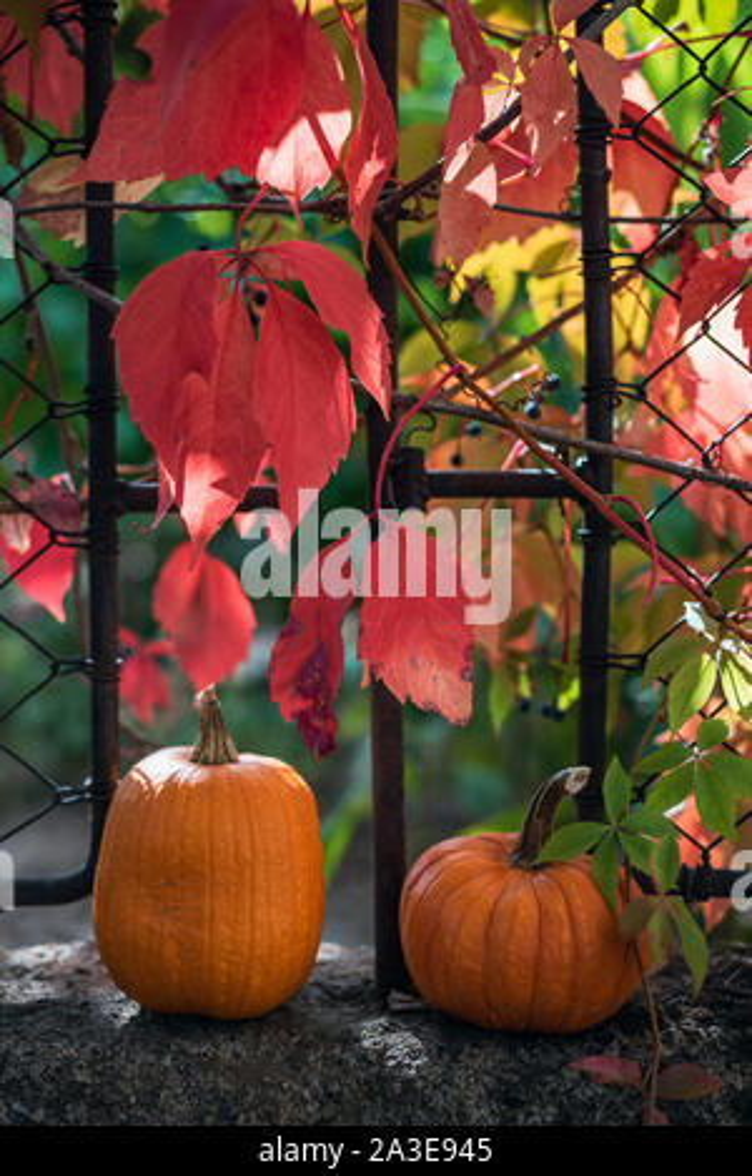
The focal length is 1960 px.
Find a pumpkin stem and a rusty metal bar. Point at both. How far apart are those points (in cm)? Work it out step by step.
Pumpkin stem: pixel (545, 813), depth ≈ 132.3 cm
Rusty metal bar: pixel (497, 485), depth ≈ 137.5 cm
Offset in the image plane ≈ 22.7 cm
Depth offset = 137.5 - 132.3 = 5.2 cm
Distance = √(offset in the image plane² + depth offset²) = √(22.7² + 5.2²) = 23.3 cm
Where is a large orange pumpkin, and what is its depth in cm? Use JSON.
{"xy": [209, 878], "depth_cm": 129.0}
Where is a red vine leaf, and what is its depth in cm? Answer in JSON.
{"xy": [219, 427], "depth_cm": 110.3}
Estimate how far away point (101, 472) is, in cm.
138.7
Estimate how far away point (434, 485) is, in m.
1.364
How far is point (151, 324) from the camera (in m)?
1.096
